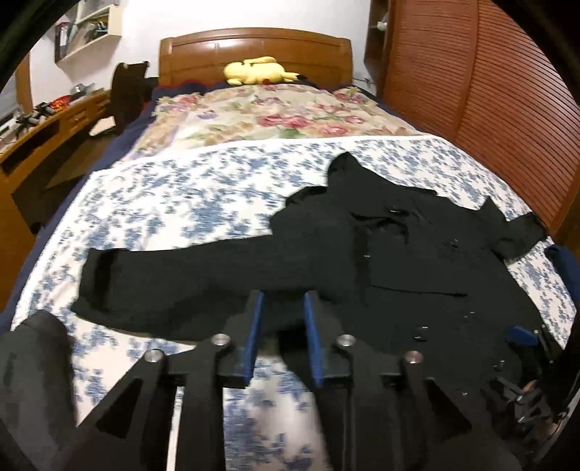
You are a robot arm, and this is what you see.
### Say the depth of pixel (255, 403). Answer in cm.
Approximately 16.3 cm

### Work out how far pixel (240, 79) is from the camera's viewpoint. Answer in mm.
Approximately 1064 mm

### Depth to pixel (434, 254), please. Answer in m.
Approximately 0.300 m

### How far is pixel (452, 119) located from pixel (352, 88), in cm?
Approximately 75.2 cm

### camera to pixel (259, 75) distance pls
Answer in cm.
Approximately 107.1 cm

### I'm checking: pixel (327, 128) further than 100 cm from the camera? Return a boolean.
False

